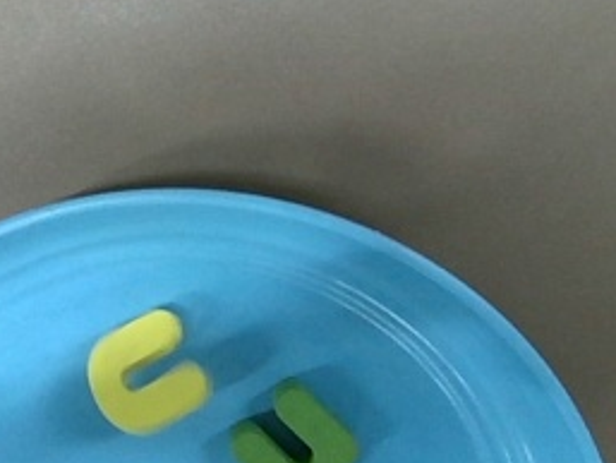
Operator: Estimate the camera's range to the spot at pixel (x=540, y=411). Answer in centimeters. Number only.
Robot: 20.9
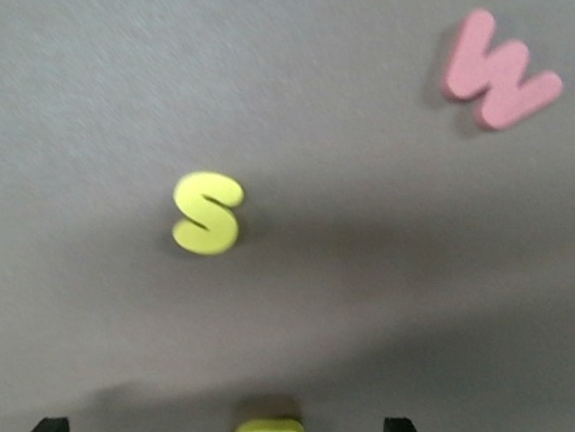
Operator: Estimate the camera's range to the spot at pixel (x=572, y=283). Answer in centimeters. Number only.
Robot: 17.8
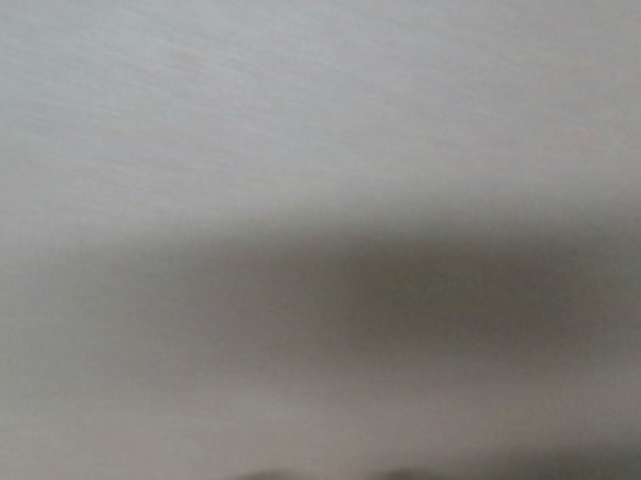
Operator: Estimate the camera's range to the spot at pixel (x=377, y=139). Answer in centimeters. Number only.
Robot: 17.1
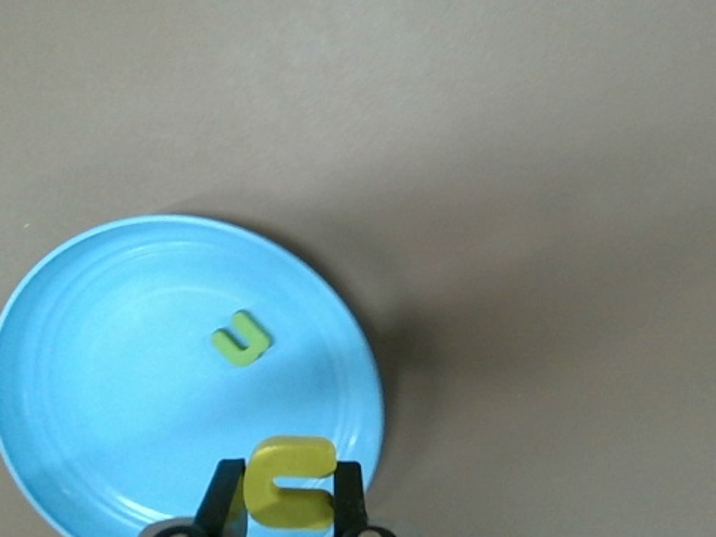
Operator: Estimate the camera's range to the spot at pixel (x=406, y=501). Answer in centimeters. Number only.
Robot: 31.2
